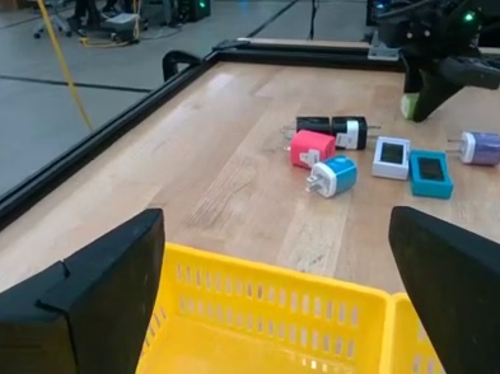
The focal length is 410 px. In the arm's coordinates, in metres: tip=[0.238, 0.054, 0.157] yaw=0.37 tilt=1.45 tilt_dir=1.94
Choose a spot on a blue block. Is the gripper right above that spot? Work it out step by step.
Blue block: at (430, 183)
Where the gripper would land: below the image
Offset right in the image: about 0.165 m
Offset up in the image: about 0.240 m
Image right, in the arm's axes = (cos(yaw), sin(yaw)) = (cos(0.37), sin(0.37)) = (0.932, 0.362)
Image up, in the arm's axes = (-sin(yaw), cos(yaw)) = (-0.362, 0.932)
Move = offset right * image right + offset up * image up = 0.165 * (0.932, 0.362) + 0.240 * (-0.362, 0.932) = (0.067, 0.283) m
Goal = tip + move = (0.238, 0.054) + (0.067, 0.283) = (0.305, 0.337) m
Length of the move = sqrt(0.067^2 + 0.283^2) = 0.291 m
Lined up (within 0.02 m)? 0.291 >= 0.02, so no
